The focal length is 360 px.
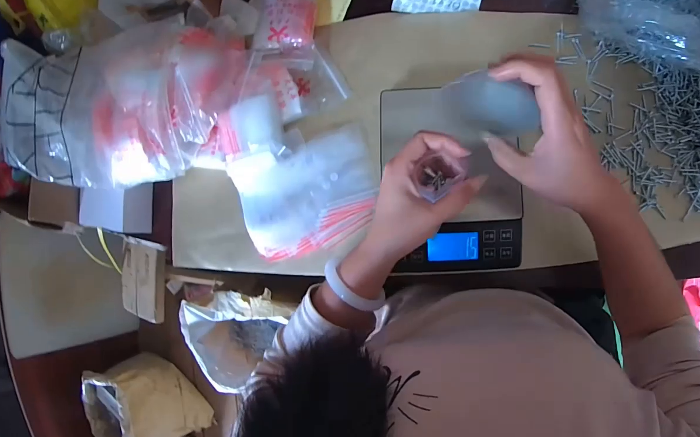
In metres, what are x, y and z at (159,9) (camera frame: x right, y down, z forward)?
(-0.360, -0.341, 0.495)

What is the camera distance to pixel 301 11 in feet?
1.48

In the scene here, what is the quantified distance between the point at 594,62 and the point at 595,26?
5.6 cm

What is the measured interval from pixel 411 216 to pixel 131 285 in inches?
27.26

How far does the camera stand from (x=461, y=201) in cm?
29.3

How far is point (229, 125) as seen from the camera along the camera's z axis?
45.1 centimetres

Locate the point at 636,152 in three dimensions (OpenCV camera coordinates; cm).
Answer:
(37.6, -7.8, 36.2)

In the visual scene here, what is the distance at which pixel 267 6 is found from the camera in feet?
1.48

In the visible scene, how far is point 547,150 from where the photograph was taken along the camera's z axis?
0.749 feet

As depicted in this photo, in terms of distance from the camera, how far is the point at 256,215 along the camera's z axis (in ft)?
1.53

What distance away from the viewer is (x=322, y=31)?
0.48m

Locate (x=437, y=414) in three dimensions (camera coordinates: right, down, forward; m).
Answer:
(0.050, 0.130, 0.207)

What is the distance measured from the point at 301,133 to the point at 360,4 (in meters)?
0.22

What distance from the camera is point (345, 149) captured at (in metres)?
0.46

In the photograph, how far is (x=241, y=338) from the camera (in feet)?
2.40

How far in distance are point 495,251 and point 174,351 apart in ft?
3.50
